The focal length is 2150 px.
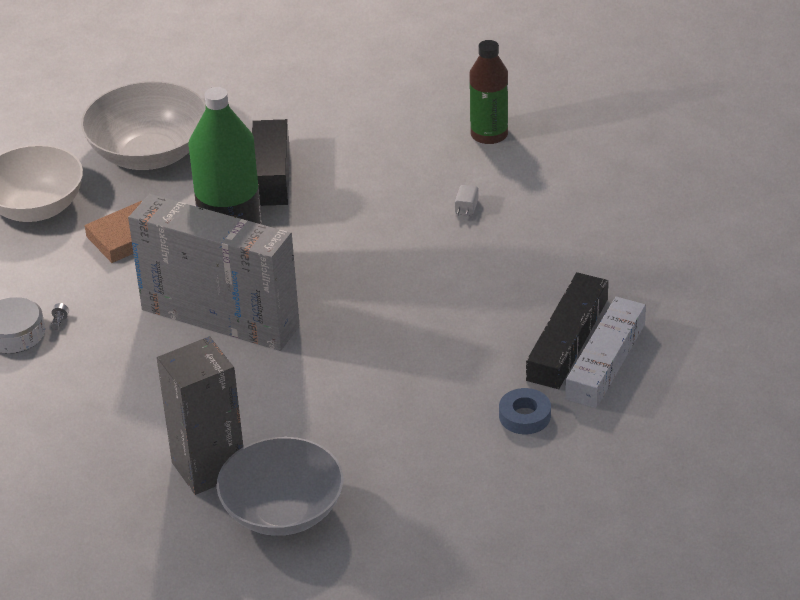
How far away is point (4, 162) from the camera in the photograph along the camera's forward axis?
3186mm

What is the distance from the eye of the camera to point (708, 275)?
3000 millimetres

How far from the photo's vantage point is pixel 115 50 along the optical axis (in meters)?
3.476

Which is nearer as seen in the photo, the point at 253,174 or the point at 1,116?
the point at 253,174

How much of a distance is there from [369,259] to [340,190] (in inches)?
6.61

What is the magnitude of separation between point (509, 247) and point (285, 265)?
1.232 ft

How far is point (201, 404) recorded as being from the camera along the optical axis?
2622 millimetres

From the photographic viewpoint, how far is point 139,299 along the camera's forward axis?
3.002 metres

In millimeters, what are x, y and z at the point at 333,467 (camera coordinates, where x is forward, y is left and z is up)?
(2682, 83, -209)

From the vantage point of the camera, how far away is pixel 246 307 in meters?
2.884

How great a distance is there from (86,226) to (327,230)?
34.7 centimetres

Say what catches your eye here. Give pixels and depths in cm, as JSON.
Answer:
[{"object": "bolt", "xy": [59, 315], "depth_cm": 295.6}, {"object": "bowl", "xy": [37, 182], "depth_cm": 320.0}]

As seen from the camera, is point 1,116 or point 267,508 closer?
point 267,508

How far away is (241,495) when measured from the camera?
8.818 feet

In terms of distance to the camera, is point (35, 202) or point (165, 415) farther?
point (35, 202)

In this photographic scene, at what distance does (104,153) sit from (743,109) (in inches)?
38.35

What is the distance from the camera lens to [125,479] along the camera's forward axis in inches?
107.65

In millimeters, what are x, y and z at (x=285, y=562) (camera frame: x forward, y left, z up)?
(2617, 140, -320)
